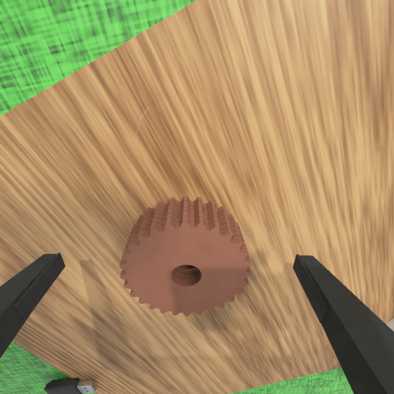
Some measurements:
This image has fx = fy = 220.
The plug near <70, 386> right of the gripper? no
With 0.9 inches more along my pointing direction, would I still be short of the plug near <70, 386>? no
